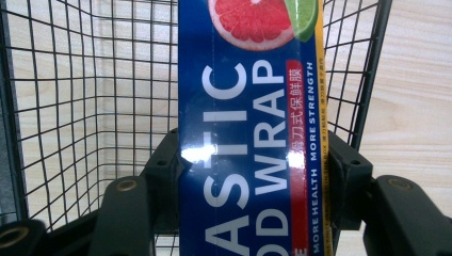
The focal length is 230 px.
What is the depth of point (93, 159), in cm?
17.3
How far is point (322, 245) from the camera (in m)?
0.073
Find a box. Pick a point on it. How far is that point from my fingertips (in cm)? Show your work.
Where the fingertips would meet: pixel (245, 143), depth ≈ 11.4 cm
Box: pixel (253, 130), depth ≈ 7.2 cm
Ahead = object depth − fingertip depth = 7.2 − 11.4 = -4.2 cm
Right of the fingertips ≈ -0.1 cm
Down from the fingertips ≈ -0.7 cm
Distance = √(ahead² + right² + down²) = √((-4.2)² + (-0.1)² + (-0.7)²) = 4.3 cm
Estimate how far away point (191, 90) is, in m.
0.072
